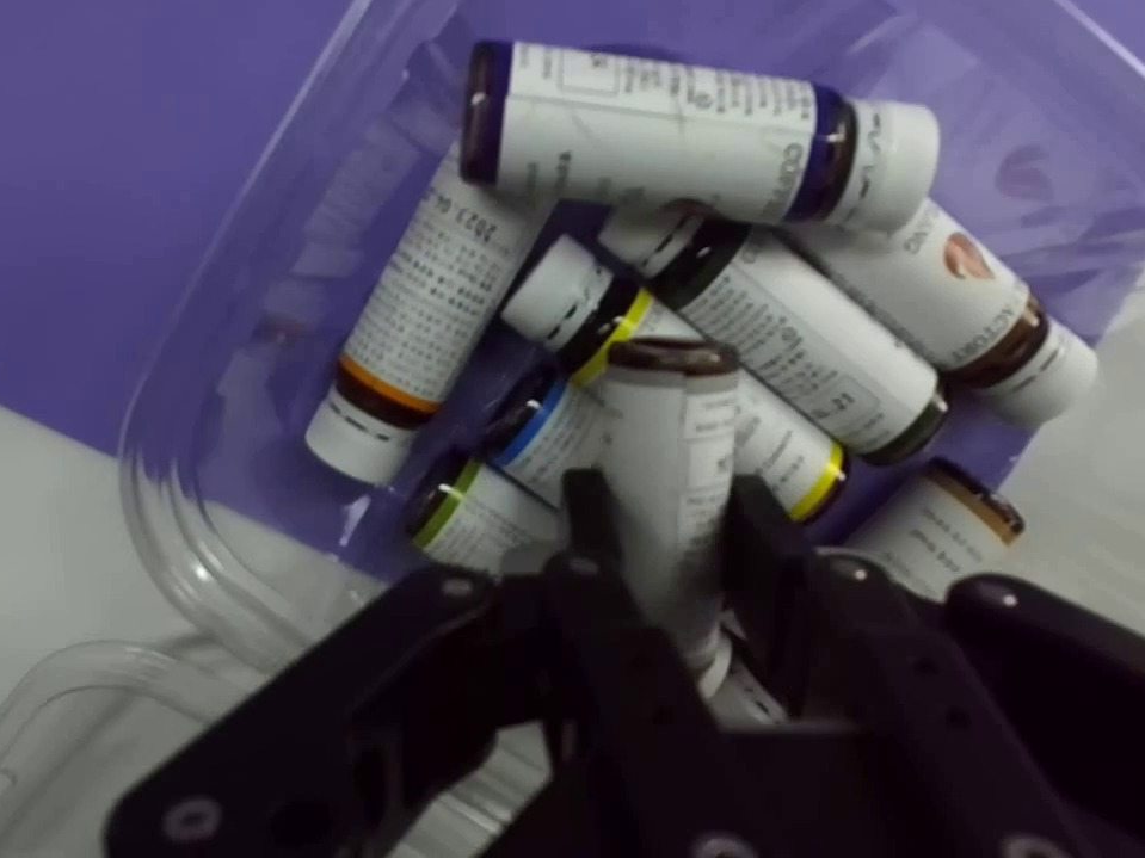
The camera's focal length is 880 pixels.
- the blue-banded bottle/the colourless box closer to camera: The blue-banded bottle
- est. length of the blue-banded bottle: 7.8 centimeters
- object width the blue-banded bottle: 2.1 centimeters
